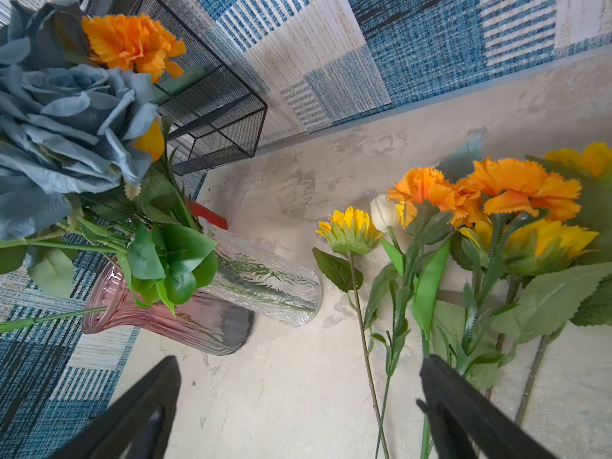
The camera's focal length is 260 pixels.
[request] For this image, determine the depth of the surface at x=153, y=256. [inches]
[reply] 7.9 inches
[request] Length of the straight line joining the surface at x=179, y=274 and the surface at x=305, y=127? [inches]
[reply] 17.9 inches
[request] How far from the camera would you say the surface at x=152, y=376 is? [inches]
[reply] 3.2 inches
